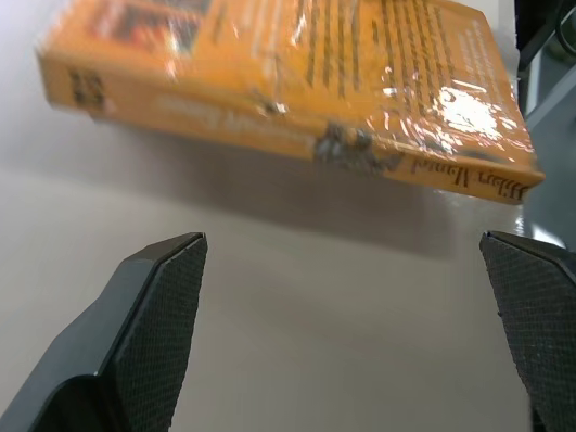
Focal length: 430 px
Checking: how far is point (277, 143) from my camera right now? Give it in centimetres.
19.3 centimeters.
Guess how far point (81, 149) is from the lens. Give it in centimetres.
20.8 centimeters.
So how far away from us is point (76, 203) in this picture? Give it in centimetres.
19.2 centimeters.
Would point (385, 270) be more than 48 centimeters from the camera in this shot?
No.
Which sits closer to the camera, point (60, 28) or point (101, 155), in this frame?
Point (60, 28).
Quick one: depth of point (176, 5)? Give it in centimetres.
20.2 centimeters.
